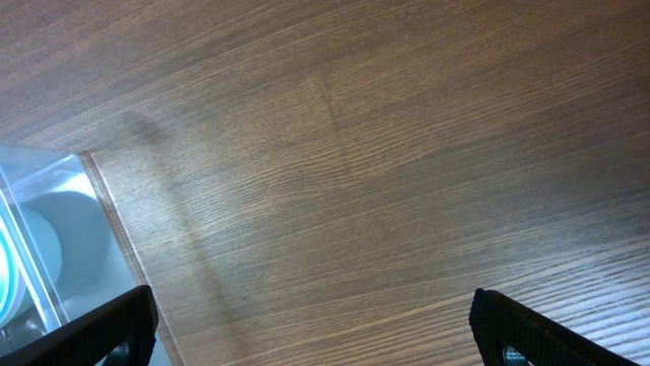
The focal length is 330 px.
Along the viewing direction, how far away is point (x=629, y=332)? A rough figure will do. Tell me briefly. The z-distance from the camera to point (x=629, y=332) is 26 centimetres.
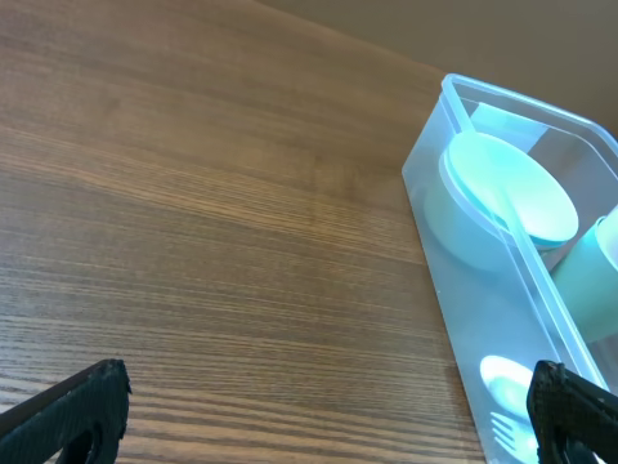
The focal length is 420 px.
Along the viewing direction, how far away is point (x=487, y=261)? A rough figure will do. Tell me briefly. The z-distance from the camera to point (x=487, y=261) is 25 centimetres.
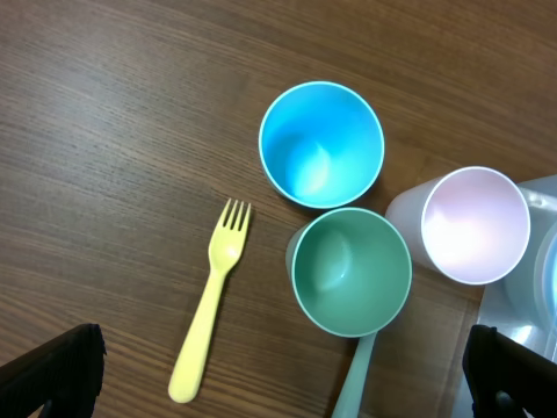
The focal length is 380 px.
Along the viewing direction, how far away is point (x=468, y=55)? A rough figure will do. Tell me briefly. The z-distance from the camera to point (x=468, y=55) is 33 centimetres.
